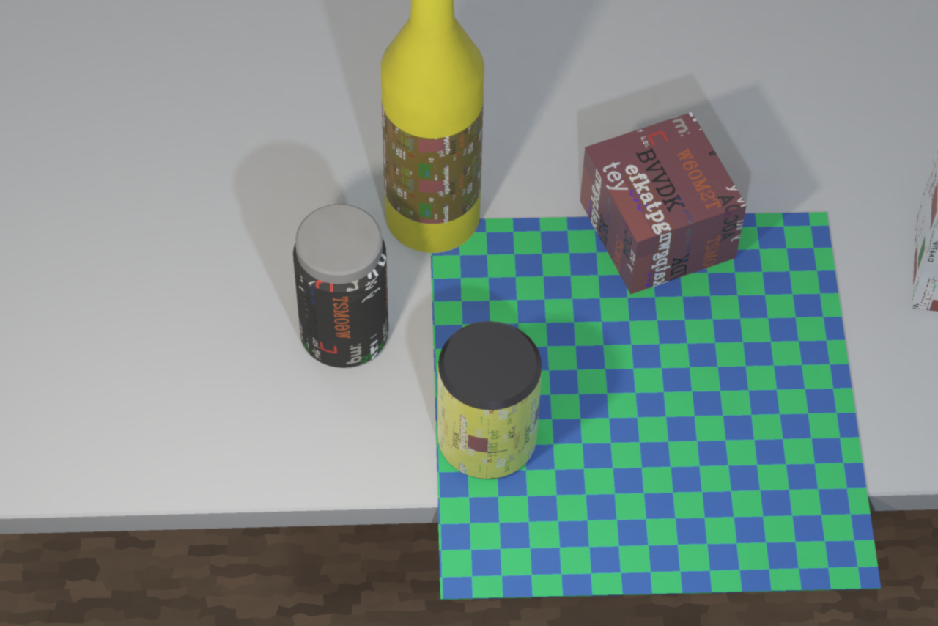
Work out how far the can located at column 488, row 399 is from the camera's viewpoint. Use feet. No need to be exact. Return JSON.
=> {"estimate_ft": 5}
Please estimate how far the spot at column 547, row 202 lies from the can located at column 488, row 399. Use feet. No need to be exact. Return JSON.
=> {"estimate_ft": 1}
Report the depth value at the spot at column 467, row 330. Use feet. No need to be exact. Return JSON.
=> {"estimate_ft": 5}
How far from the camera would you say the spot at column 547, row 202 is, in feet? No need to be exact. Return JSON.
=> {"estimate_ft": 6}
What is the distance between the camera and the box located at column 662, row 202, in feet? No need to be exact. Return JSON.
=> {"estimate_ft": 6}
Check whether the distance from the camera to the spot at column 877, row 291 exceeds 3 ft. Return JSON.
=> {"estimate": true}
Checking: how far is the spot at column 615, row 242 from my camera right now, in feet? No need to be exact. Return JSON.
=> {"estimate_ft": 6}
